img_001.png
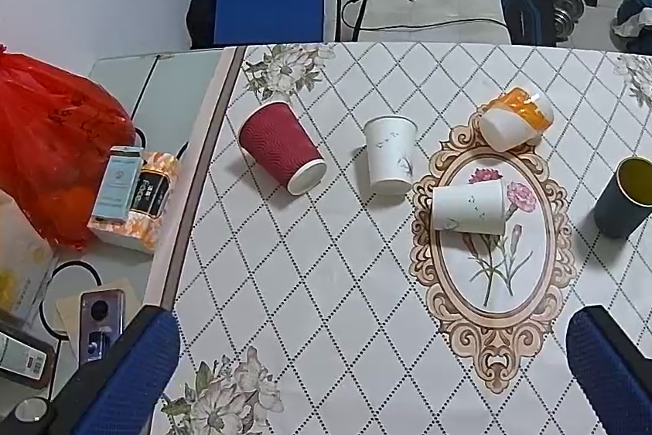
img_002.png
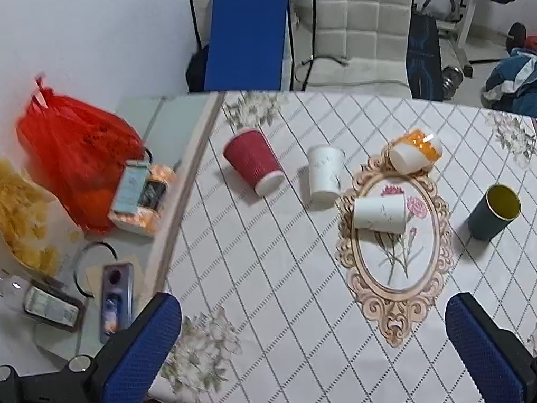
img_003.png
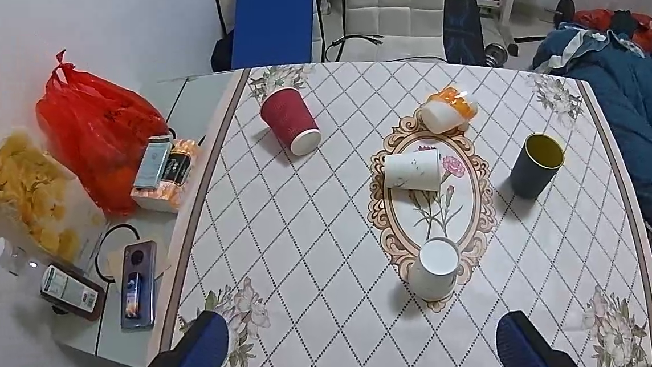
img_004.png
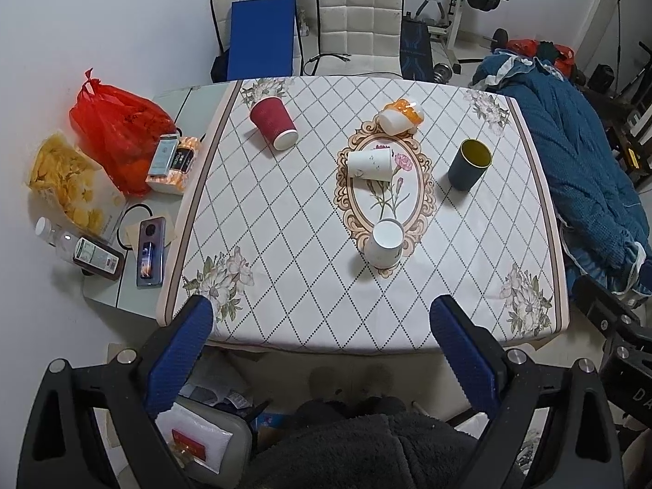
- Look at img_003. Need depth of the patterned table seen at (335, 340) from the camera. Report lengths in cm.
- approx. 48.4 cm
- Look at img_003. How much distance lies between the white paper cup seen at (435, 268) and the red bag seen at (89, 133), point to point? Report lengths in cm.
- approx. 64.5 cm
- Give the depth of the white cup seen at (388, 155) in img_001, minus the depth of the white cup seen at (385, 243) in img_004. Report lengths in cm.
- 16.3 cm
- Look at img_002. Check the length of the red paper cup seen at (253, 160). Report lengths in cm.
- approx. 13.1 cm
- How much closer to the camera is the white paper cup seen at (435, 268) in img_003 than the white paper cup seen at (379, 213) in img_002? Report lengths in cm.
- 10.1 cm
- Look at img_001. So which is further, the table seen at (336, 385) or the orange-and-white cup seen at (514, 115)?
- the orange-and-white cup
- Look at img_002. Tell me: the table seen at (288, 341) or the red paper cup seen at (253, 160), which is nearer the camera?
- the table
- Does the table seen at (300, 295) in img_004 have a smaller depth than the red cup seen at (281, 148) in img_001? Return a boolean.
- true
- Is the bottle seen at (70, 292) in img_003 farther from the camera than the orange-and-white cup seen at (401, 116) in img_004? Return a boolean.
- false
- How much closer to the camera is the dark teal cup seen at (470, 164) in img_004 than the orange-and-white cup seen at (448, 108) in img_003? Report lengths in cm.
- 11.9 cm
